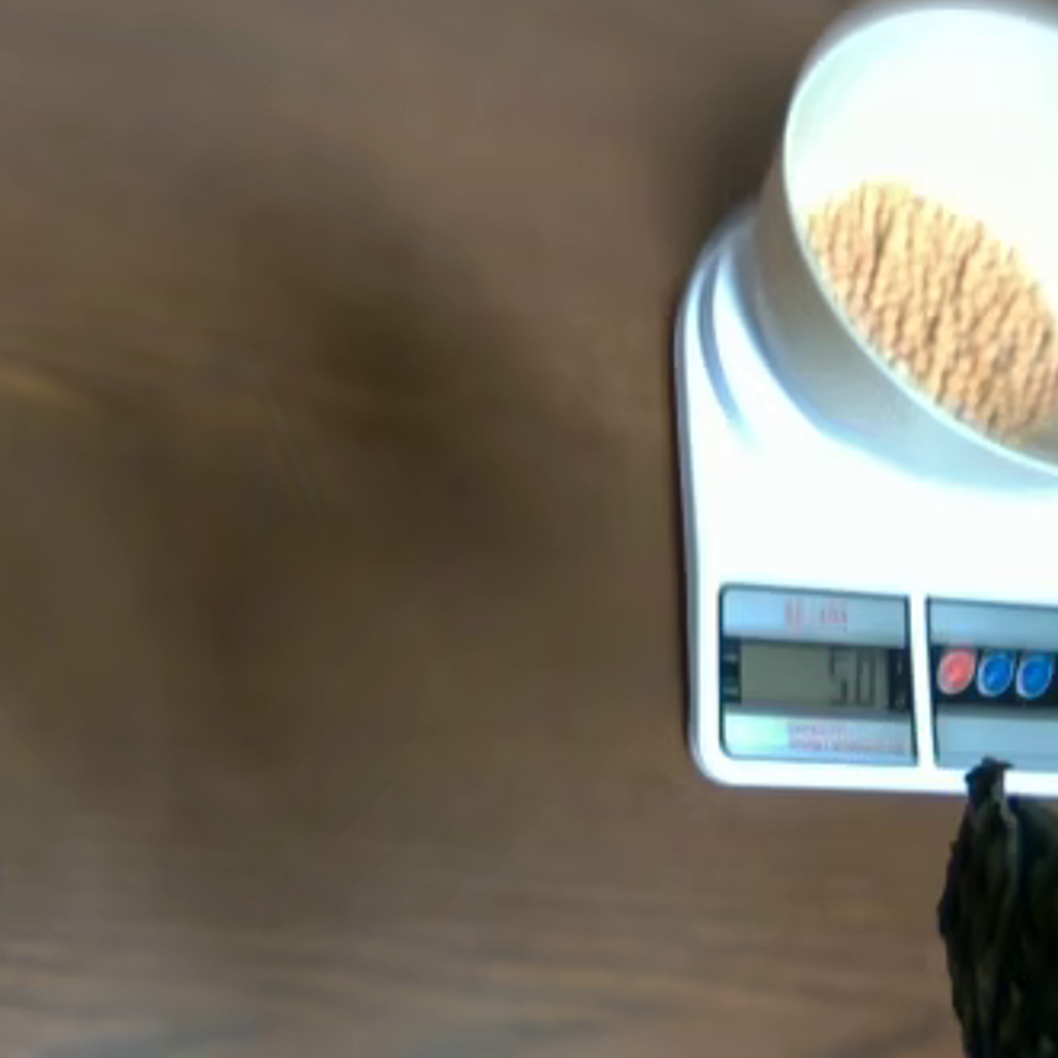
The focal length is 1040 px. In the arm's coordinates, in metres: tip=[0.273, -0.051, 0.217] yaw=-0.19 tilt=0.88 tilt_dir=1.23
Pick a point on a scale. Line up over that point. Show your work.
Scale: pixel (906, 653)
Where the gripper would land: (320, 910)
Offset right in the image ≈ 0.182 m
Offset up in the image ≈ 0.079 m
Image right, in the arm's axes = (cos(yaw), sin(yaw)) = (cos(-0.19), sin(-0.19)) = (0.982, -0.189)
Image up, in the arm's axes = (-sin(yaw), cos(yaw)) = (0.189, 0.982)
Move = offset right × image right + offset up × image up = 0.182 × (0.982, -0.189) + 0.079 × (0.189, 0.982) = (0.194, 0.043) m
Goal = tip + move = (0.273, -0.051) + (0.194, 0.043) = (0.467, -0.008) m
Length of the move = √(0.194² + 0.043²) = 0.199 m
Lined up before the move (within 0.02 m)? 0.199 ≥ 0.02, so no
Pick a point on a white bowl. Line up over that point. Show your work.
White bowl: pixel (986, 97)
Where the gripper would land: (320, 910)
Offset right in the image ≈ 0.206 m
Offset up in the image ≈ 0.260 m
Image right, in the arm's axes = (cos(yaw), sin(yaw)) = (cos(-0.19), sin(-0.19)) = (0.982, -0.189)
Image up, in the arm's axes = (-sin(yaw), cos(yaw)) = (0.189, 0.982)
Move = offset right × image right + offset up × image up = 0.206 × (0.982, -0.189) + 0.260 × (0.189, 0.982) = (0.251, 0.216) m
Goal = tip + move = (0.273, -0.051) + (0.251, 0.216) = (0.524, 0.165) m
Length of the move = √(0.251² + 0.216²) = 0.331 m
Lined up before the move (within 0.02 m)? 0.331 ≥ 0.02, so no
